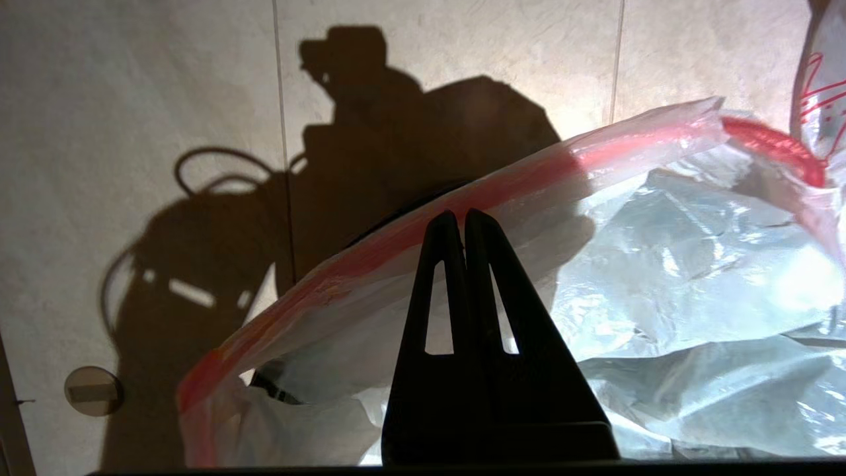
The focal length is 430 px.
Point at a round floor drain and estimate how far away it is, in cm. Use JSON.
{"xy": [92, 385], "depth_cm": 45.2}
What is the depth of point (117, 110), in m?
0.396
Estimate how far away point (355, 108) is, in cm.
40.1
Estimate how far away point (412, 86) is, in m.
0.398
